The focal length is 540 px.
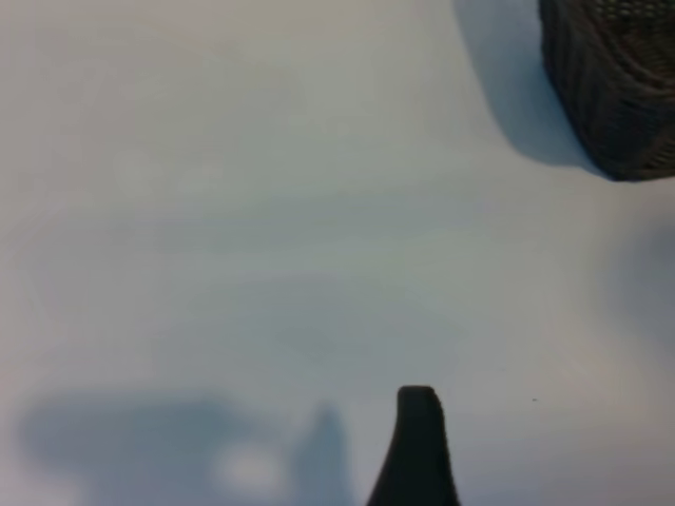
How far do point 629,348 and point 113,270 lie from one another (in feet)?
0.731

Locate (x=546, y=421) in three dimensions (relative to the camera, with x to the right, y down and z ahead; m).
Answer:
(0.078, 0.070, 0.210)

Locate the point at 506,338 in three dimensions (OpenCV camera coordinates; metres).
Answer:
(0.068, 0.041, 0.228)

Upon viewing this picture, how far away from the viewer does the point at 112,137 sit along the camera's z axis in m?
0.288

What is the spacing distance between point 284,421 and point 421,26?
25.2 cm

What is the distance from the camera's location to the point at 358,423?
0.686 ft

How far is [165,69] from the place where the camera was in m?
0.318

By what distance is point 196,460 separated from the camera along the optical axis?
202 mm

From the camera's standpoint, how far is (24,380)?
0.713ft

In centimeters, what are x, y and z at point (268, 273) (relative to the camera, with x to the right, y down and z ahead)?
(-3.4, 1.5, 24.3)

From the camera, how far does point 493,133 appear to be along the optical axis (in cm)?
29.3

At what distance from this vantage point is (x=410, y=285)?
0.790 feet

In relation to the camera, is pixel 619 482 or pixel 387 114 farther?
pixel 387 114

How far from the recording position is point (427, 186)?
0.892 ft

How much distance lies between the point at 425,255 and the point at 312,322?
0.060 meters

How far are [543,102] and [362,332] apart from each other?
0.173 meters

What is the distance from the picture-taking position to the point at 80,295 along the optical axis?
0.778 ft

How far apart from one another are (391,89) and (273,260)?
12.9cm

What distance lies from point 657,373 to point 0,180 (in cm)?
31.0

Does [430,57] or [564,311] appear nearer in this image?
[564,311]
